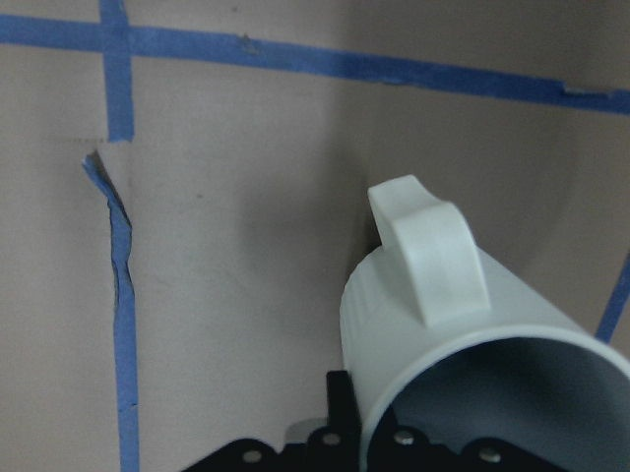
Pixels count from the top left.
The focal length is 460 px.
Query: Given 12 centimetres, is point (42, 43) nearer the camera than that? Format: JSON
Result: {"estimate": false}
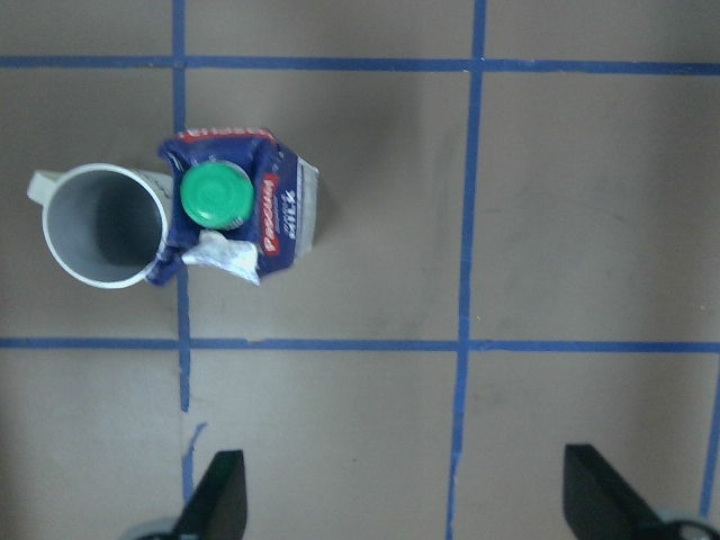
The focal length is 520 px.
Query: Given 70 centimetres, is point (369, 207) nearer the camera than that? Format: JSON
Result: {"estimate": true}
